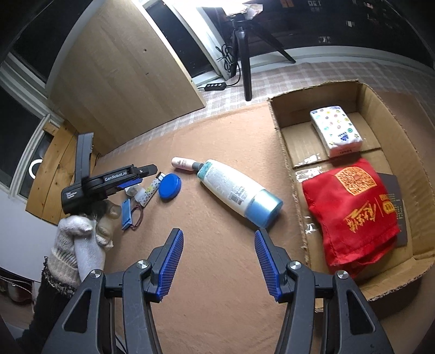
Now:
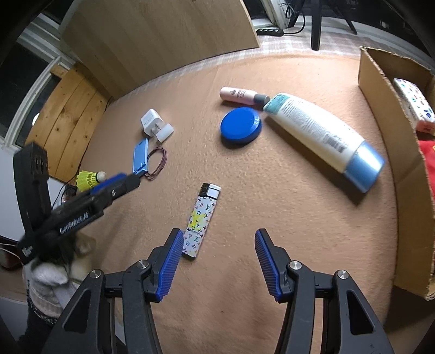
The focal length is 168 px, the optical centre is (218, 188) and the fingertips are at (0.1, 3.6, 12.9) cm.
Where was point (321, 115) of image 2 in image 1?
[231, 175]
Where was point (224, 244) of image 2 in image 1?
[182, 272]
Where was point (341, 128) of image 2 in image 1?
[245, 183]
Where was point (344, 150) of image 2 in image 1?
[241, 203]
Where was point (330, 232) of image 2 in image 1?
[243, 259]
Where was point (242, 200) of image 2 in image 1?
[188, 242]
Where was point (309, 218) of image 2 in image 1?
[228, 250]
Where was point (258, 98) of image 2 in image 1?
[195, 166]
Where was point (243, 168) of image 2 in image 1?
[187, 220]
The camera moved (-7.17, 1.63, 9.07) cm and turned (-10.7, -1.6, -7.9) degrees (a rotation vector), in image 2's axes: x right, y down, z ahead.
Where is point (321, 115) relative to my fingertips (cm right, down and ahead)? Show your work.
Match in image 1: (231, 175)
Lens distortion: too large to triangulate
Depth ≈ 12.7 cm
Right of the camera ≈ 9.9 cm
Down from the camera ≈ -7.1 cm
Offset = (right, down, depth) - fingertips = (9.9, -7.1, 12.7) - (0.1, 3.6, 12.9) = (9.8, -10.7, -0.2) cm
Between the fingers? no
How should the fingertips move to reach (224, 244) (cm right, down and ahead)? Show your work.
Match in image 1: (182, 272)
Lens distortion: too large to triangulate
Depth ≈ 16.2 cm
Right of the camera ≈ 0.7 cm
Down from the camera ≈ 5.6 cm
Offset = (right, down, depth) - fingertips = (0.7, 5.6, 16.2) - (0.1, 3.6, 12.9) = (0.6, 2.0, 3.3) cm
Between the fingers? no
